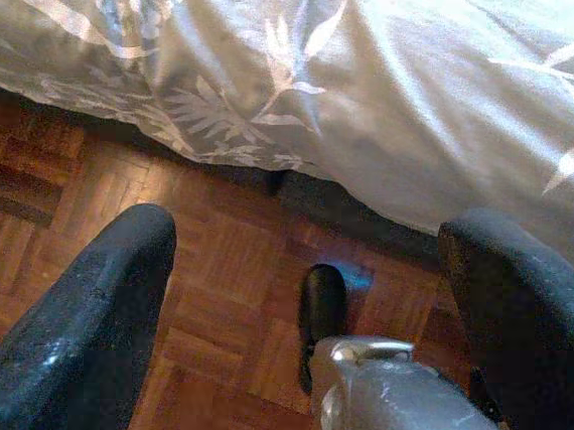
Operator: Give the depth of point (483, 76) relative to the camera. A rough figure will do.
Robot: around 23cm
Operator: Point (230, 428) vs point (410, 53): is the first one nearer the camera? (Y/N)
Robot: N
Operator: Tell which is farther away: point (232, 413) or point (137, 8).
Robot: point (232, 413)
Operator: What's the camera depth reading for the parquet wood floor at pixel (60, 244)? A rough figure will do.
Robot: around 68cm
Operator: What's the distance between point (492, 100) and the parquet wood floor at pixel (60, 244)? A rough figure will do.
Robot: around 68cm
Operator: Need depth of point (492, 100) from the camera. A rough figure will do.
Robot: around 23cm
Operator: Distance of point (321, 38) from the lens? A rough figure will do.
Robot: around 24cm
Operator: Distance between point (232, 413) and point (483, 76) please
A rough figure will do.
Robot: around 64cm
